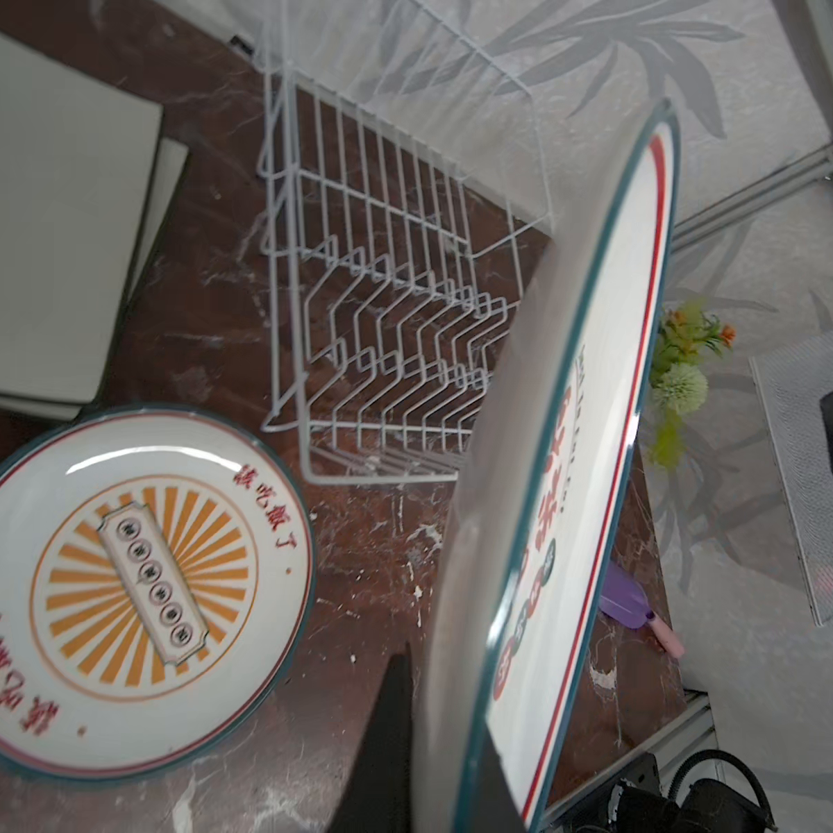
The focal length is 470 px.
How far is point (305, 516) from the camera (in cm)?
35.2
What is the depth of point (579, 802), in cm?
51.1
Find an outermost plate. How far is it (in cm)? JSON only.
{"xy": [123, 585], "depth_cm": 28.5}
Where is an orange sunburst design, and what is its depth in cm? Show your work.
Location: (91, 637)
Endpoints: (96, 494), (192, 680)
Apparent span = √((192 − 96)² + (680 − 494)²) = 209 px
Physical span ≈ 12.5 cm
Depth = focal length × physical span ÷ apparent span = 470 × 12.5 ÷ 209 = 28.1 cm
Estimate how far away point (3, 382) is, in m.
0.24
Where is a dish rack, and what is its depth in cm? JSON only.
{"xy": [401, 151], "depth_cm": 57.6}
